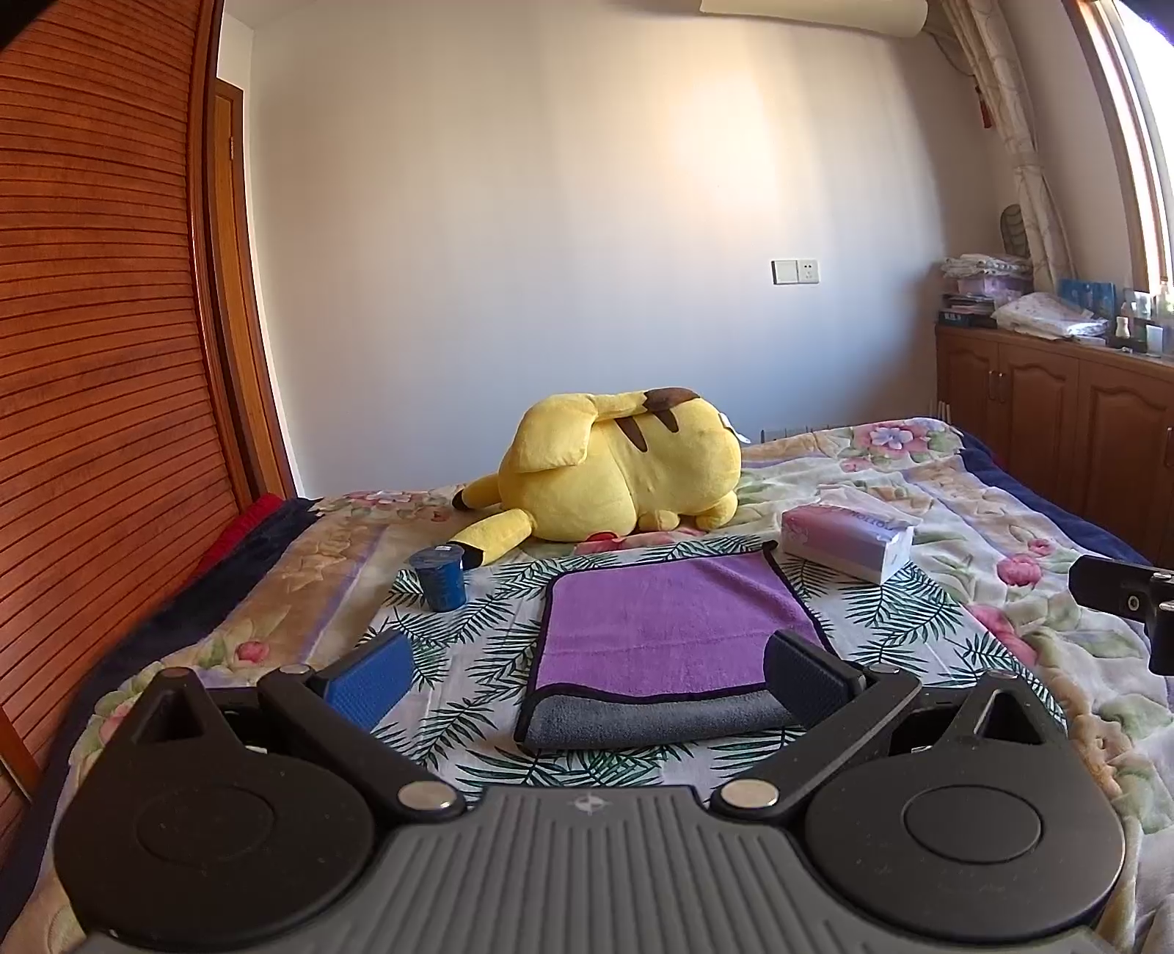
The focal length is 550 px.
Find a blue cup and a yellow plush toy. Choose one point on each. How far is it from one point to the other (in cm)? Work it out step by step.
Blue cup: at (438, 564), depth ≈ 61.1 cm
Yellow plush toy: at (588, 465), depth ≈ 79.6 cm
Gap in the image plane ≈ 21.3 cm
Depth gap = 79.6 - 61.1 = 18.5 cm
Distance = √(gap in the image plane² + depth gap²) = √(21.3² + 18.5²) = 28.2 cm
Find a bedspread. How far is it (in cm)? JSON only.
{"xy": [984, 597], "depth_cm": 52.5}
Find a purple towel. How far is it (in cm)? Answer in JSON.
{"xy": [650, 654], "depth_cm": 50.3}
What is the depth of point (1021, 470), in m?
1.31
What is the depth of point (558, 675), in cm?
48.3
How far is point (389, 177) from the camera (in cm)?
150.8
